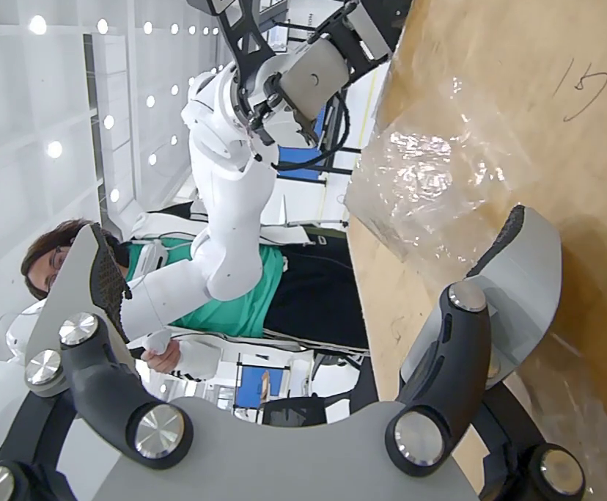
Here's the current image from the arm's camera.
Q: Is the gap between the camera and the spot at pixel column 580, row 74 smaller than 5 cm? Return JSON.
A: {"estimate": false}
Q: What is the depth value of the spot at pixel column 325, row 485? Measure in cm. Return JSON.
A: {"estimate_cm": 6.1}
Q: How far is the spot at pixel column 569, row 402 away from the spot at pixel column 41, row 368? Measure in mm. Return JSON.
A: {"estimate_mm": 139}
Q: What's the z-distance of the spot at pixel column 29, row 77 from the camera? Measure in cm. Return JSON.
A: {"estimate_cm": 339.1}
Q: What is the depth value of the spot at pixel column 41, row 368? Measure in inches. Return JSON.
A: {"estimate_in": 3.1}
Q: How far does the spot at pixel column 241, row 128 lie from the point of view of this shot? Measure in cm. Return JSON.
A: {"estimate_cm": 34.9}
